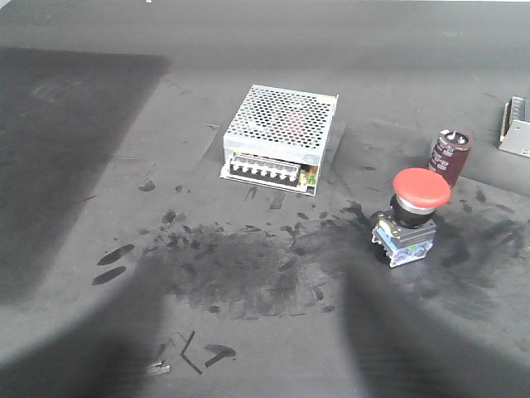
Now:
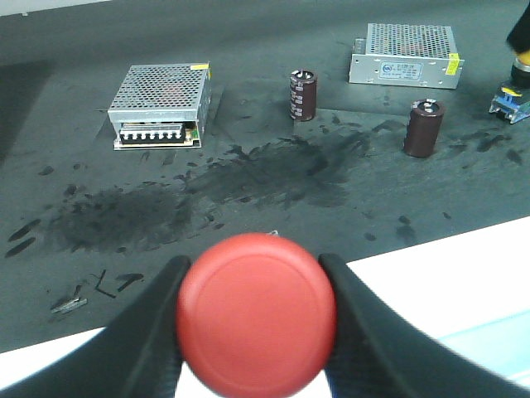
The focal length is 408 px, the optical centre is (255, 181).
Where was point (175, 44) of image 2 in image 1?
[296, 61]
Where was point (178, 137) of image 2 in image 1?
[292, 180]
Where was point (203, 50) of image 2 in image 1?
[325, 76]
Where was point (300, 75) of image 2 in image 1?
[451, 136]
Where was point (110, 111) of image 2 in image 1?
[226, 137]
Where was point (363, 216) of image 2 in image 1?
[513, 345]
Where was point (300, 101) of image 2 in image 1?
[443, 167]
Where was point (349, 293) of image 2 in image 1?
on the gripper
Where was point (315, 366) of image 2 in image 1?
moved
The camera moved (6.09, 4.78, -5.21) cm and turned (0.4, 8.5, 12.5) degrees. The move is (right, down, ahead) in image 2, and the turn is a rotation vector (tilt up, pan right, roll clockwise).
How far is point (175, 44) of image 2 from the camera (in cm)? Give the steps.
Same point in image 1: (296, 61)
Lens distortion: small
With the camera's turn undone = (296, 61) rotated by (-0.4, -8.5, -12.5) degrees = (209, 65)
Parallax in x = 209 - 175 = 34 px
Pixels from centre = 209 - 255 = -46 px
Depth = (focal length * move right - pixels from centre * move ahead) / parallax = (408 * 6.09 - (-46) * (-5.21)) / 34 = (2484.72 - 239.66) / 34 = 2245.06 / 34 = 66.0 cm
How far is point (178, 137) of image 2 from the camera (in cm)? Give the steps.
Same point in image 1: (292, 180)
Lens distortion: small
With the camera's turn undone = (292, 180) rotated by (-0.4, -8.5, -12.5) degrees = (231, 181)
Parallax in x = 231 - 178 = 53 px
Pixels from centre = 231 - 255 = -24 px
Depth = (focal length * move right - pixels from centre * move ahead) / parallax = (408 * 6.09 - (-24) * (-5.21)) / 53 = (2484.72 - 125.04) / 53 = 2359.68 / 53 = 44.5 cm
